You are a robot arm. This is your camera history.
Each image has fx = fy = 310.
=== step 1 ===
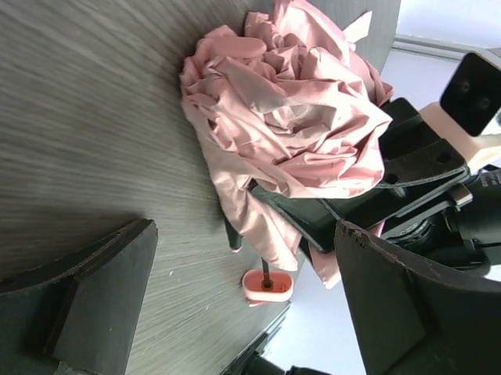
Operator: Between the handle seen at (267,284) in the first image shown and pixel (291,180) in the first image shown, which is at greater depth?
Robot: It would be the handle seen at (267,284) in the first image shown.
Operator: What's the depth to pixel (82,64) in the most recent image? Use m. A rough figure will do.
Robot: Around 0.10 m.
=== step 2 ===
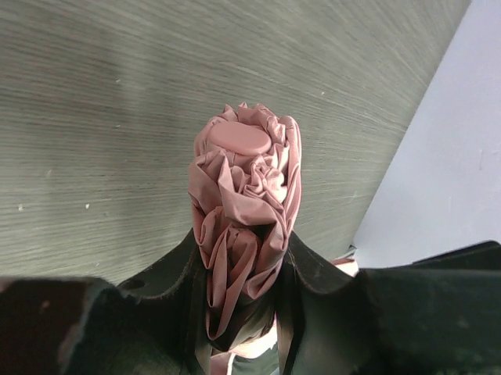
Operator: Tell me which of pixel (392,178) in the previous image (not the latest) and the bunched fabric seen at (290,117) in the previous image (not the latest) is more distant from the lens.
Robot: Pixel (392,178) in the previous image (not the latest) is the more distant one.
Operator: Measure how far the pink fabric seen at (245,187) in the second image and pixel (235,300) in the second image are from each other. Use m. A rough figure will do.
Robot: Somewhere around 0.03 m.
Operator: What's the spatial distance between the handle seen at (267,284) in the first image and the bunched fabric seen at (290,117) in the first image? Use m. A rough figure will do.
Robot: They're about 0.24 m apart.
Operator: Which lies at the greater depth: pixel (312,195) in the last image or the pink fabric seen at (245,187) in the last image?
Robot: Pixel (312,195) in the last image sits farther back.
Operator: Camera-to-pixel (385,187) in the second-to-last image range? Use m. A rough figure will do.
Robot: The depth is 0.18 m.
